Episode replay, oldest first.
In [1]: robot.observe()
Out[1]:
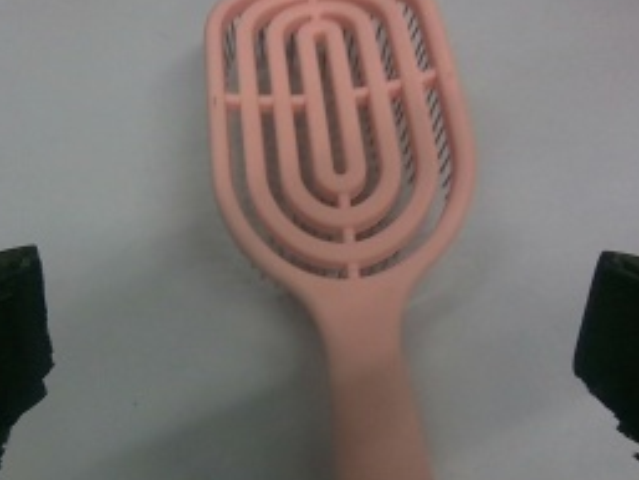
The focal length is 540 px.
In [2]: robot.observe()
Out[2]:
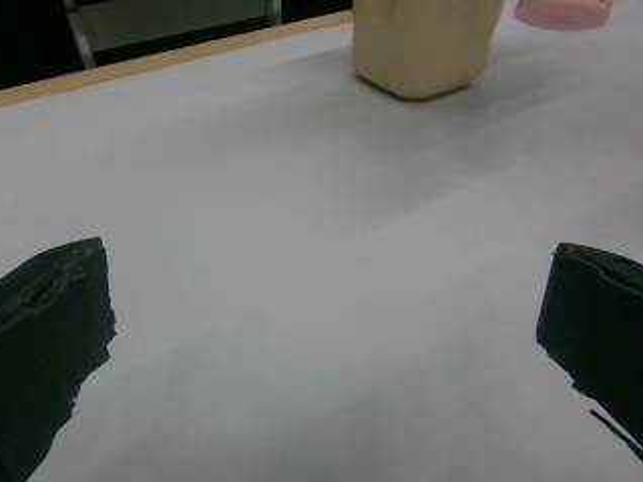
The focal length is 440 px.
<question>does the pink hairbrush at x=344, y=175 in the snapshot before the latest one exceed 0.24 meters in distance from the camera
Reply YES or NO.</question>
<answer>NO</answer>
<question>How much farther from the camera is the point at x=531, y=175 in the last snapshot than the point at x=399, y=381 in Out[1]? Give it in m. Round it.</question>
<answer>0.12 meters</answer>
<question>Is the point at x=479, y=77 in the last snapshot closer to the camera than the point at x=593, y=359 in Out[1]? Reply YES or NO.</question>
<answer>NO</answer>
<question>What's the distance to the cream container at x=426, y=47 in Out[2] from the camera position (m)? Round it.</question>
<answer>0.29 meters</answer>
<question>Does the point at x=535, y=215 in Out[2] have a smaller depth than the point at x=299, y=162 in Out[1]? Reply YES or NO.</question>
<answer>NO</answer>
